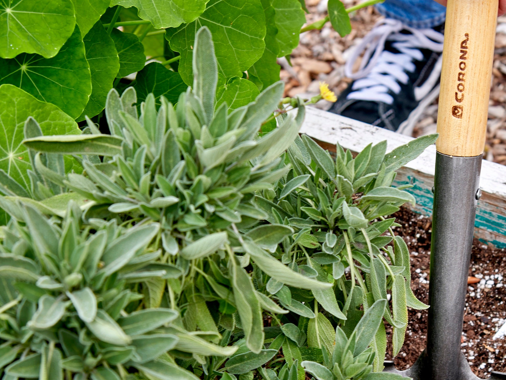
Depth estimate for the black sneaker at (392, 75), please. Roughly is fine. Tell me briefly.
Looks like 1.6 meters.
